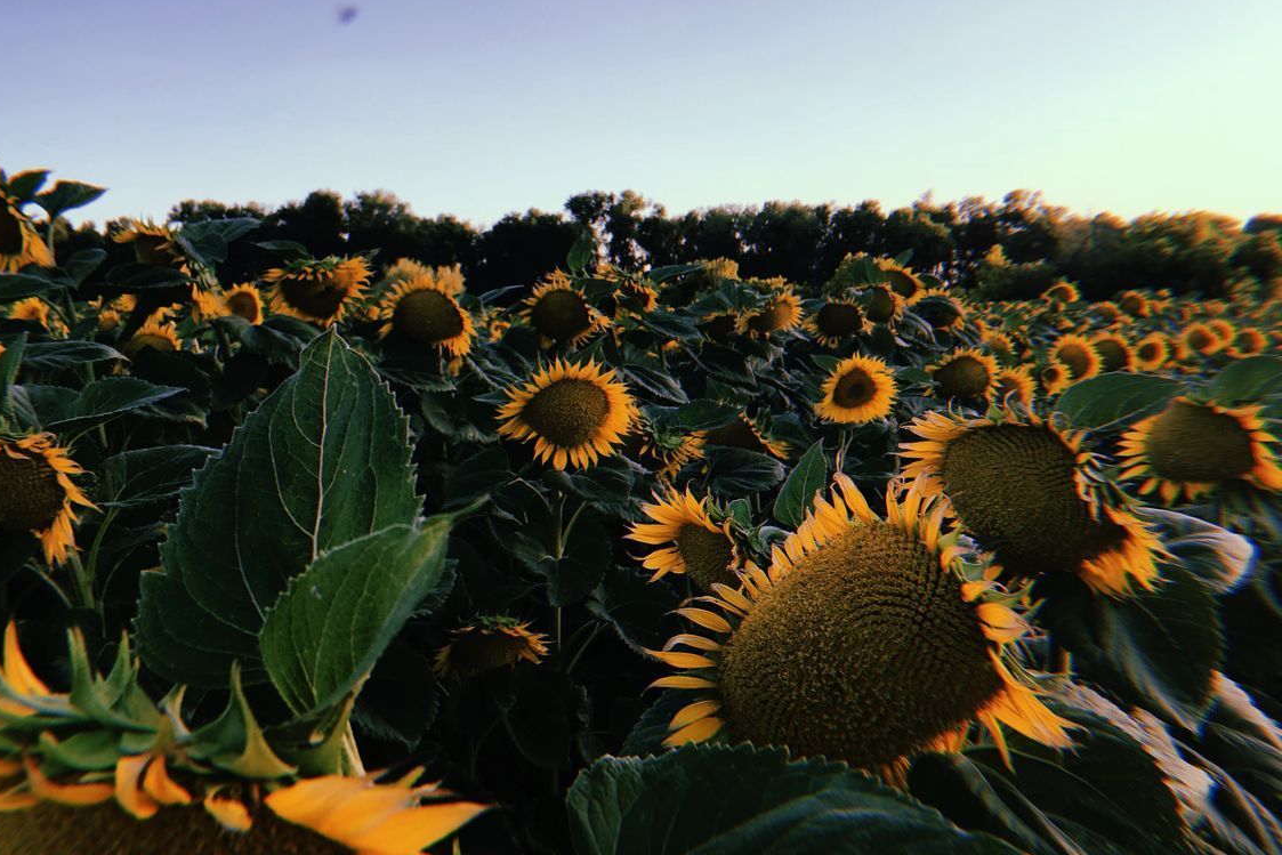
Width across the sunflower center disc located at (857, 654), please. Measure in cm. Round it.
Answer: around 17 cm
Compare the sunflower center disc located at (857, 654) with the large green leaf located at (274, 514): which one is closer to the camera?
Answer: the large green leaf
